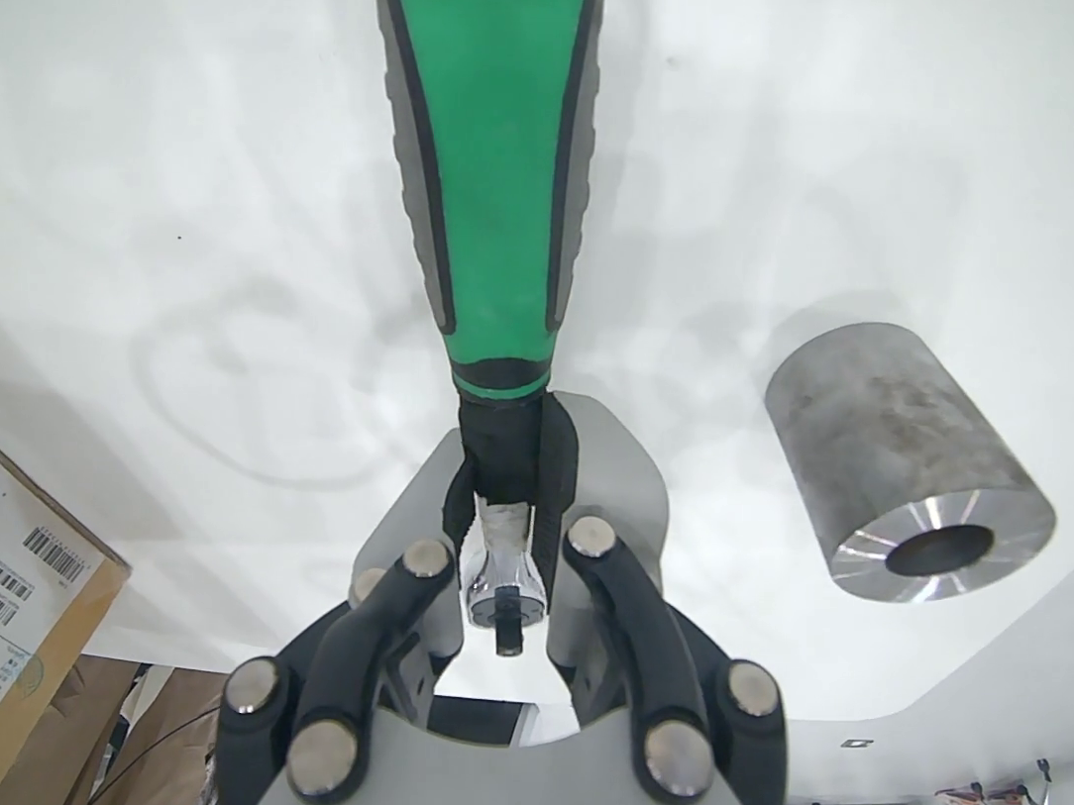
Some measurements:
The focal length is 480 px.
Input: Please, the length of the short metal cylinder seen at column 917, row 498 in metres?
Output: 0.063 m
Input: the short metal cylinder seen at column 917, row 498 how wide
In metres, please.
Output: 0.039 m
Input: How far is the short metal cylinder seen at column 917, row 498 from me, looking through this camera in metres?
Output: 0.079 m
